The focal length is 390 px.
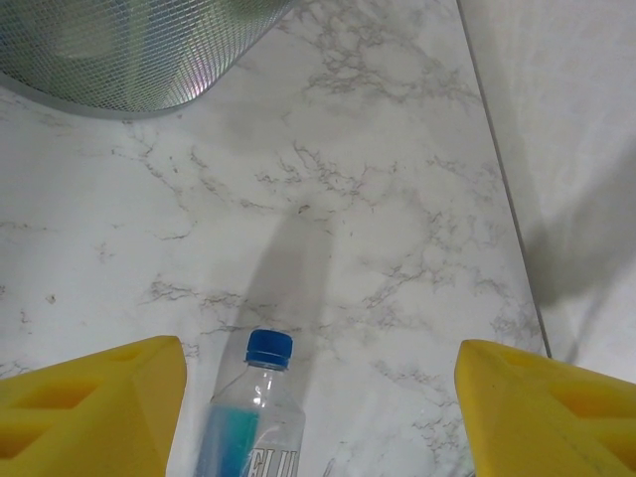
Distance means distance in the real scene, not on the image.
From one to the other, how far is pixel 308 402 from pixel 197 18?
276mm

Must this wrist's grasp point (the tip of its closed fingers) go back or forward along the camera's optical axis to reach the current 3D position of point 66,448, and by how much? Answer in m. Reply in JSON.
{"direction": "back", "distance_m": 0.041}

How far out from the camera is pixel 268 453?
0.228m

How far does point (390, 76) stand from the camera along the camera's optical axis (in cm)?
48.2

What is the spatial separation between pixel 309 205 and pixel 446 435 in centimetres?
28.6

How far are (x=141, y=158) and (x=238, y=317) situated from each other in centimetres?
13.3

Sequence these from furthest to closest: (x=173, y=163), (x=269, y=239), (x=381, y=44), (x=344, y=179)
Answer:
1. (x=381, y=44)
2. (x=344, y=179)
3. (x=269, y=239)
4. (x=173, y=163)

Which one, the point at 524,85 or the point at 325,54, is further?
the point at 524,85

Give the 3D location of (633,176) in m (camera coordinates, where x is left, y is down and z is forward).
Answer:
(-0.448, -0.085, 0.544)

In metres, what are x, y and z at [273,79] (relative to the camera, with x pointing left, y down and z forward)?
(0.040, -0.147, 0.362)

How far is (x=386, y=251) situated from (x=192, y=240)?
0.208 meters

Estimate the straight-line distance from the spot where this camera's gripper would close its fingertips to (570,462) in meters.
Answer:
0.054

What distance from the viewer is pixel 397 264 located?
41.8cm

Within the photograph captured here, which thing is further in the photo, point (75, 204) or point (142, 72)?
point (75, 204)

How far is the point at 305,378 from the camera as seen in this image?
31.8 cm

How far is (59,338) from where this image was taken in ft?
0.723

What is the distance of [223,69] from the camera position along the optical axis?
0.255m

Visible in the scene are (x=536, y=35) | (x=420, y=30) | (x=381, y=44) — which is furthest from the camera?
(x=536, y=35)

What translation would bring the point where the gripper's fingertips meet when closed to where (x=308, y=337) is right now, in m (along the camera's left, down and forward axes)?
(0.008, 0.055, 0.232)

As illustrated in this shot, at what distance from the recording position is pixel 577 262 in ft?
1.992

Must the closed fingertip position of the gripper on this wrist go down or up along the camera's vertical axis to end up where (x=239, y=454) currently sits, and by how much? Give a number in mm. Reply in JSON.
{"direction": "down", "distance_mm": 94}

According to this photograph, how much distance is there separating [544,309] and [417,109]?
409mm

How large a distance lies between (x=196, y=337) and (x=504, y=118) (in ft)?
2.087

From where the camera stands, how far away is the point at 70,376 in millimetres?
72

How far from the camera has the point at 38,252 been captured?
0.222 m

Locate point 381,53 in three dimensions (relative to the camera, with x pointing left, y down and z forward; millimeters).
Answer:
(-80, -228, 481)

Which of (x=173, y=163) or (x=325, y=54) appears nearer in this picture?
(x=173, y=163)
